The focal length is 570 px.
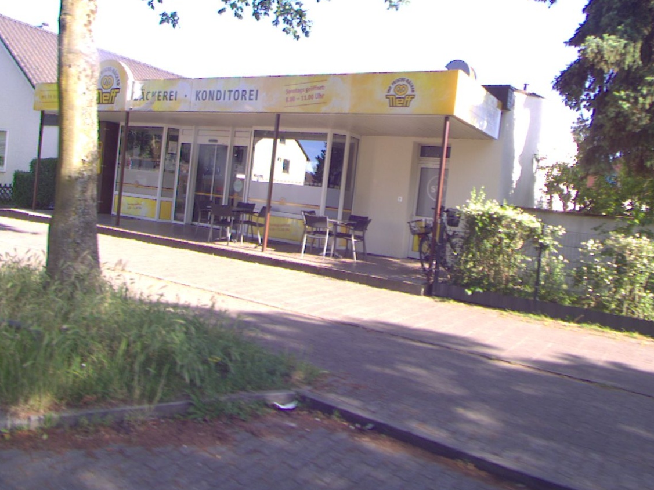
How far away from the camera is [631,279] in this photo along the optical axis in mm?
8925

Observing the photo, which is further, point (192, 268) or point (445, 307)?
point (192, 268)

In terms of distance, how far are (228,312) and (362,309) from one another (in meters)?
1.90

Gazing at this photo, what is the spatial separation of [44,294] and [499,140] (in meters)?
8.91

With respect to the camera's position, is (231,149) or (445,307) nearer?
(445,307)

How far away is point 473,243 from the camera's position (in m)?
9.75

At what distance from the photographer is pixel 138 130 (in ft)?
56.4

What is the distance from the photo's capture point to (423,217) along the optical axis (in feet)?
41.2

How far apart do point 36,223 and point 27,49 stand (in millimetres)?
10229

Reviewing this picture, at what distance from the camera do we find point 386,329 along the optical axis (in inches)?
266

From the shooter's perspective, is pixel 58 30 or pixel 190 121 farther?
pixel 190 121

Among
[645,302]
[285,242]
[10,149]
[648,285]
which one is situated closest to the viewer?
[645,302]

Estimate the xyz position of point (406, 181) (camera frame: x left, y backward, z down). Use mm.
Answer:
(-1748, -12475, -1335)

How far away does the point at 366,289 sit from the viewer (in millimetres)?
9345

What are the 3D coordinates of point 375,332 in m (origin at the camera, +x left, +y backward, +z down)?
(-0.57, -6.60, 0.97)

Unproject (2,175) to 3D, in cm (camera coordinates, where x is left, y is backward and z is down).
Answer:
(1189, -2130, -244)

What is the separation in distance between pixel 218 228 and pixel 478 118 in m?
7.62

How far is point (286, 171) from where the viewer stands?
1339cm

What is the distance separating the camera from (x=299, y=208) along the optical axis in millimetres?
12894

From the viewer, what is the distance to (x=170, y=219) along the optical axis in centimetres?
1569

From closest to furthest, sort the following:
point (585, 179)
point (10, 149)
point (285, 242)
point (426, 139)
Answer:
1. point (585, 179)
2. point (426, 139)
3. point (285, 242)
4. point (10, 149)

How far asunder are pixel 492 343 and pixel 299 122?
6.87 m

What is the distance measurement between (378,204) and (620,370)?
24.6 feet
